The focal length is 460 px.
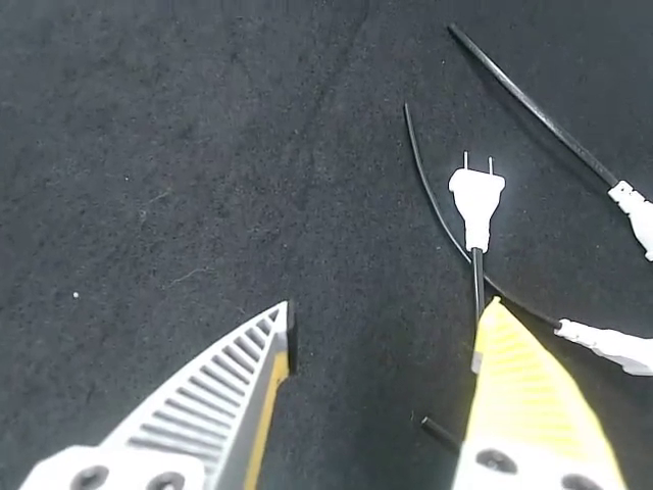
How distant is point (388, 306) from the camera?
201mm

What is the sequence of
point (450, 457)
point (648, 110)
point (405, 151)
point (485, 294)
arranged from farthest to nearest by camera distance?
1. point (648, 110)
2. point (405, 151)
3. point (485, 294)
4. point (450, 457)

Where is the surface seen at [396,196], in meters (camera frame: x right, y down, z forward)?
(0.039, -0.021, 0.222)

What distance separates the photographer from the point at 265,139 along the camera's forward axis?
226 millimetres

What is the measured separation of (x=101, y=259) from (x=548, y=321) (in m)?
0.19

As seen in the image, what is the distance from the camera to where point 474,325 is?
20.2 centimetres

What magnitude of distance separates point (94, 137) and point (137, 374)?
0.11m

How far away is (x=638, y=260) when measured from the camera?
22.4 centimetres

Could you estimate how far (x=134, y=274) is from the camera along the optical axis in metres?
0.19

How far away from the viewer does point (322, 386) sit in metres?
0.19

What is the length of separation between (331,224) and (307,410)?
0.08 meters

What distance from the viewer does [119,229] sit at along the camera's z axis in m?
0.20

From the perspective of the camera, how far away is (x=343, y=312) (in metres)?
0.20

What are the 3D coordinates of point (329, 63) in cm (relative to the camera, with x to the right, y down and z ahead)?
(0.7, -9.3, 24.7)

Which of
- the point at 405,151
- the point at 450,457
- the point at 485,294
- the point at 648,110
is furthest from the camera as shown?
the point at 648,110

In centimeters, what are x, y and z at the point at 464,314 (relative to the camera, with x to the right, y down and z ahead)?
(6.5, 3.3, 20.4)

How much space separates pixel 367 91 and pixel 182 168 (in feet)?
0.34

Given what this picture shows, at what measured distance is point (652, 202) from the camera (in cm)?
23.7

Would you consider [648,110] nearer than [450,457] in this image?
No

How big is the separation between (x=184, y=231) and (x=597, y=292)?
190mm

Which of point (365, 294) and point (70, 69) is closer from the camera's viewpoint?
point (365, 294)

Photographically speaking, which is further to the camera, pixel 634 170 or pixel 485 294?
pixel 634 170

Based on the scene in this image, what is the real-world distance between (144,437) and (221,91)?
187 mm
